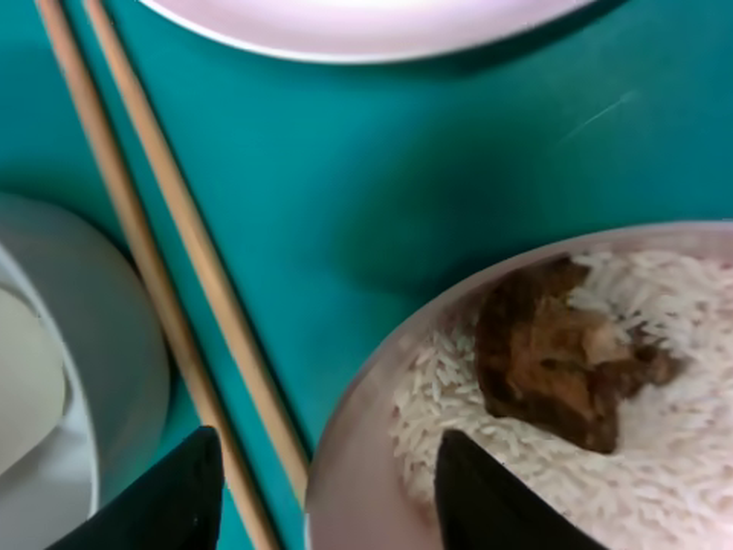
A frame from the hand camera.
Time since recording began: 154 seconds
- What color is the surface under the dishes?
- The surface is teal.
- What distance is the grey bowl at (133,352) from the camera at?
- 124 mm.
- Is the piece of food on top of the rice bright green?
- No, it's brown.
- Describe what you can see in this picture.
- A bowl of white rice with a brown piece of food on it sits on a flat surface near two thin wooden sticks, a round container and part of another pale dish, with dark gripper fingers at the bottom edge.
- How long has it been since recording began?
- 154 seconds
